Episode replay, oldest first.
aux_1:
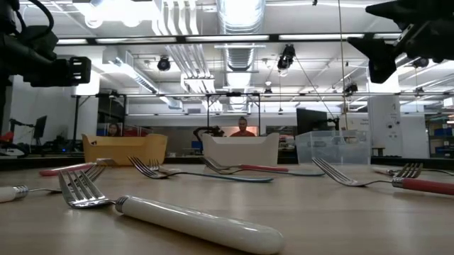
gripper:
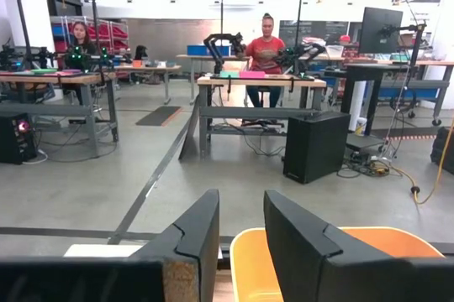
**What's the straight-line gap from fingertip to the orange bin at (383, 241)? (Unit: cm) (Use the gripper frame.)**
26.4

